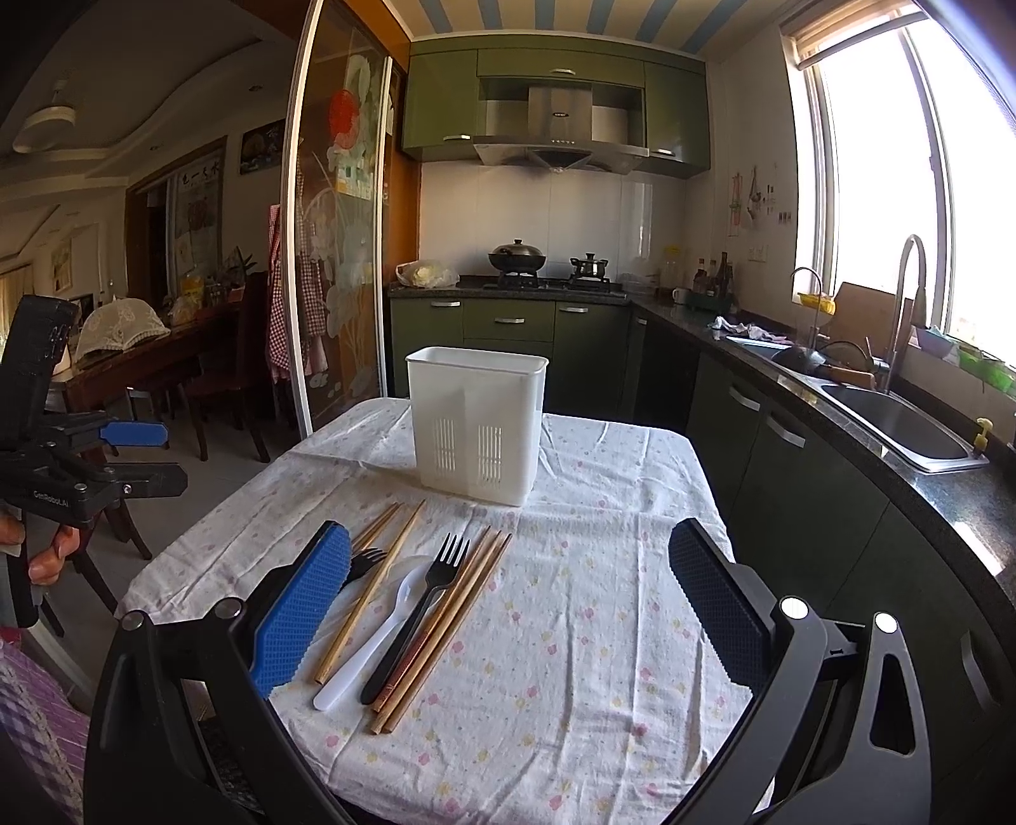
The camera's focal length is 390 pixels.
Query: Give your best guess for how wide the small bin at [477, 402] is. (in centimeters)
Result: I'd estimate 14.1 centimeters.
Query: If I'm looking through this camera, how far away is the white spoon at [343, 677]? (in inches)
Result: I'd estimate 8.7 inches.
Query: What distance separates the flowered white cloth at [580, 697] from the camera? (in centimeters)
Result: Roughly 21.9 centimeters.
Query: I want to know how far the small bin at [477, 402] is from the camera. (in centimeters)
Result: The small bin at [477, 402] sits about 39.3 centimeters away.
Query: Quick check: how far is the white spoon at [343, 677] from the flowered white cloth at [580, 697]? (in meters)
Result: 0.169 meters
